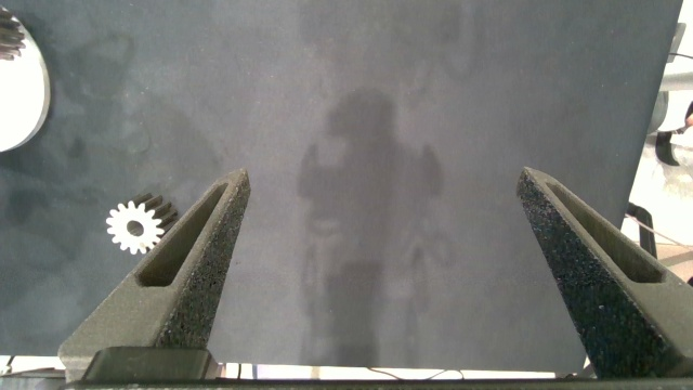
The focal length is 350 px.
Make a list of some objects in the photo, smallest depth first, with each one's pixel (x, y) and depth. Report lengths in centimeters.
white round disc: [24, 80]; 30.1 cm
white gear: [120, 218]; 31.3 cm

